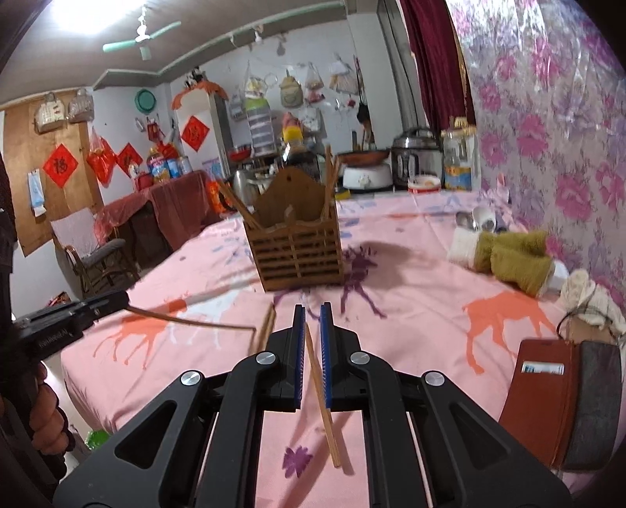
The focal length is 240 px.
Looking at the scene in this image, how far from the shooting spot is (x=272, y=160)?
2.270 meters

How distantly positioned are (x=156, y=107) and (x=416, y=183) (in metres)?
3.388

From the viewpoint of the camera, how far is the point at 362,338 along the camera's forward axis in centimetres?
27.4

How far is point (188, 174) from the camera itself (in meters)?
1.925

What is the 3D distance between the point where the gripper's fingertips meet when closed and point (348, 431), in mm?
136

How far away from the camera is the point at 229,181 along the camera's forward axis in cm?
114.4

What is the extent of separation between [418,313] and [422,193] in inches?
21.43

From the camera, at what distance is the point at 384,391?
0.192 ft

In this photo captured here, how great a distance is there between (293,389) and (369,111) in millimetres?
2483

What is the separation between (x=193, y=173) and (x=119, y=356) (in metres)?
2.109

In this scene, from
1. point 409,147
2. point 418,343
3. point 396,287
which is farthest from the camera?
point 409,147

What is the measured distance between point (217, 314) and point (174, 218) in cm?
171.5

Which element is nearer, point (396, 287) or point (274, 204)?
point (396, 287)

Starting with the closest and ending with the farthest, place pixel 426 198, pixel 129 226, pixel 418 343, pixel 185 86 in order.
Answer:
1. pixel 418 343
2. pixel 426 198
3. pixel 129 226
4. pixel 185 86

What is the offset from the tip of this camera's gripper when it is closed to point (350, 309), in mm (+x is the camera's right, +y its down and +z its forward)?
(52, 47, 202)

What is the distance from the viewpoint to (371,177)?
37.29 inches

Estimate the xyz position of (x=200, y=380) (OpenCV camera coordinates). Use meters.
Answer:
(-0.035, 0.040, 0.060)

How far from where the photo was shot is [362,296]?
34.8cm

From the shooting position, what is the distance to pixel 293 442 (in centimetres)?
16.5

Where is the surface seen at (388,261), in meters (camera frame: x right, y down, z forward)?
(0.135, 0.020, 0.420)

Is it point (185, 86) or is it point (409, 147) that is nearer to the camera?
point (409, 147)

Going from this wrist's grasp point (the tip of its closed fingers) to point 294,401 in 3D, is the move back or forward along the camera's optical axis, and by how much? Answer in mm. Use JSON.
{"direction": "back", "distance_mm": 67}

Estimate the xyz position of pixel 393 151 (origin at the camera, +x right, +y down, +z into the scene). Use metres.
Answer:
(0.355, -0.436, 0.959)

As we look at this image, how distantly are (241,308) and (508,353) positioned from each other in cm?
39.4

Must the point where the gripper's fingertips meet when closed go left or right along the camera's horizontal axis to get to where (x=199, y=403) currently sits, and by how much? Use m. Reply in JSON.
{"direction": "left", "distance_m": 0.034}

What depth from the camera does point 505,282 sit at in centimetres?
27.7

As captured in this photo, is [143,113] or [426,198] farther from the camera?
[143,113]
